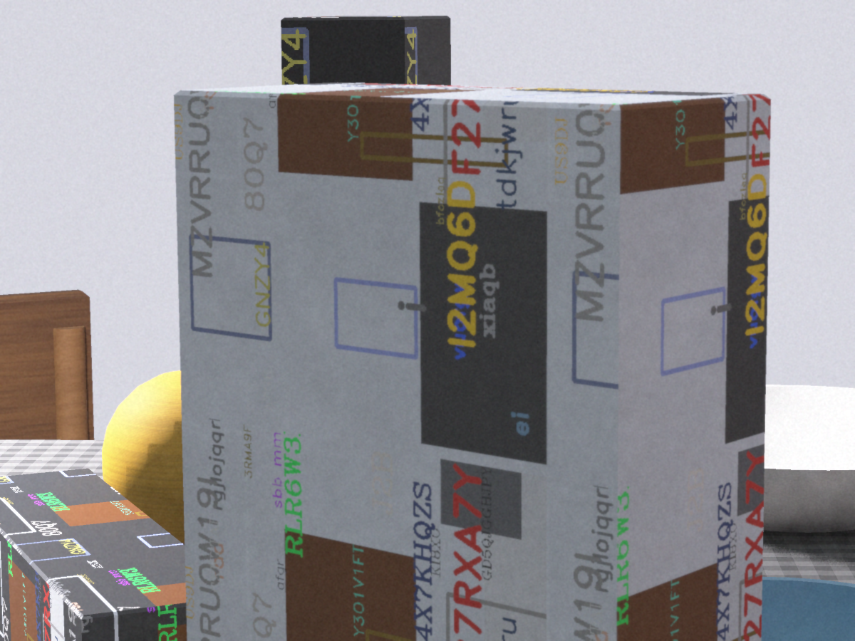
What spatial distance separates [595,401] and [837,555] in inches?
16.93

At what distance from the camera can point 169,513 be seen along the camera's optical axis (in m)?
0.692

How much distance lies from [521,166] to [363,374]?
0.153 feet

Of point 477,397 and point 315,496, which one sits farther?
point 315,496

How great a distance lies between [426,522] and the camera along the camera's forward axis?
1.070 feet

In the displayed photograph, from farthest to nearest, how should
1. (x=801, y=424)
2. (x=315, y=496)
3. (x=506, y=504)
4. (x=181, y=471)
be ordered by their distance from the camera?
(x=801, y=424)
(x=181, y=471)
(x=315, y=496)
(x=506, y=504)

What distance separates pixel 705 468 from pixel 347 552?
0.060 m

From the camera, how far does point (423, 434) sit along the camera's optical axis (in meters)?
0.324

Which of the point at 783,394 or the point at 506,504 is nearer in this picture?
the point at 506,504

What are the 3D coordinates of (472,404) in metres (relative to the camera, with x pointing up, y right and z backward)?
(-0.013, 0.007, -0.317)

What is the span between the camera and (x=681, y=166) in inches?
12.06

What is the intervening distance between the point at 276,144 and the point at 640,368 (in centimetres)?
7.4

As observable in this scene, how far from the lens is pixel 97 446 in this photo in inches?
35.22

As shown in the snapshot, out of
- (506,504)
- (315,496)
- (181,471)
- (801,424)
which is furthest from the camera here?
(801,424)

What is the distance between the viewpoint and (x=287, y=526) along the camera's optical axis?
1.135 ft

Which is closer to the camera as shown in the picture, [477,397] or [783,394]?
[477,397]

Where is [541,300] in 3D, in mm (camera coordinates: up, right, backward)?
(3, 17, -306)

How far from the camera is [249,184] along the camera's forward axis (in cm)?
34.2

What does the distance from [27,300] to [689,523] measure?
1.548 meters

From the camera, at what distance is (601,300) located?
299 mm

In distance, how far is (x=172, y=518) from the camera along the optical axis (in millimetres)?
693

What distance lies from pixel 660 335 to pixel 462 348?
0.031 metres

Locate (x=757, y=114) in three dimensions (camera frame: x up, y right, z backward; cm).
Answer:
(3.2, 5.0, -32.1)
